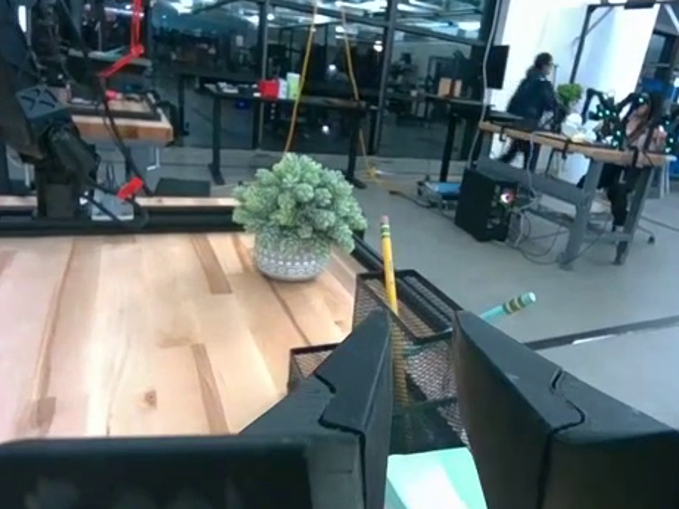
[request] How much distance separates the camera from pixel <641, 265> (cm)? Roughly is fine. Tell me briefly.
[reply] In camera coordinates, pixel <641, 265> has a depth of 338 cm.
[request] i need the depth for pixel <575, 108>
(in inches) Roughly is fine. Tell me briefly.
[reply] Along the camera's viewing axis, pixel <575, 108> is 129 in out.
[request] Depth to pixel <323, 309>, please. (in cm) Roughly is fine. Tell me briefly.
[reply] Relative to the camera, pixel <323, 309> sits at a depth of 53 cm.
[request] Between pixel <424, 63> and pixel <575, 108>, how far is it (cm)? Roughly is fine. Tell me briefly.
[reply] The vector from pixel <575, 108> to pixel <424, 63> has a length of 195 cm.
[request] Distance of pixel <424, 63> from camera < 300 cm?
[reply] Nope.
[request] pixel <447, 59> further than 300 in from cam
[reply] Nope.
